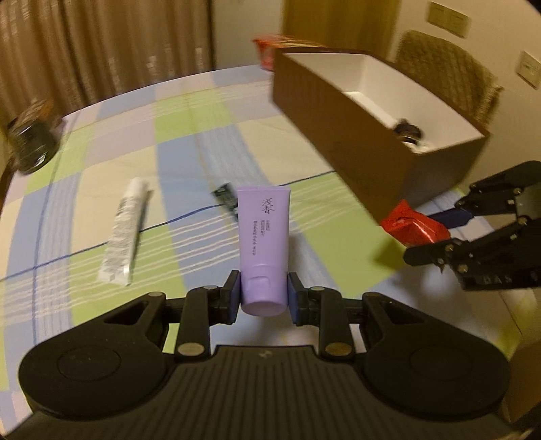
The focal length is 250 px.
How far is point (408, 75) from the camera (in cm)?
39.0
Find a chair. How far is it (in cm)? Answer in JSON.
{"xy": [450, 74], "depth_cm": 55.1}
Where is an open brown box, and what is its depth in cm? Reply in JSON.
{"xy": [342, 135], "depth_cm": 31.1}
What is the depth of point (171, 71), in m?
1.249
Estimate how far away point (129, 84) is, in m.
1.198
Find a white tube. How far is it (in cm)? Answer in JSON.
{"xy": [123, 234], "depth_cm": 25.8}
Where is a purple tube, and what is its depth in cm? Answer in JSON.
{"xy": [263, 234], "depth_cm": 15.7}
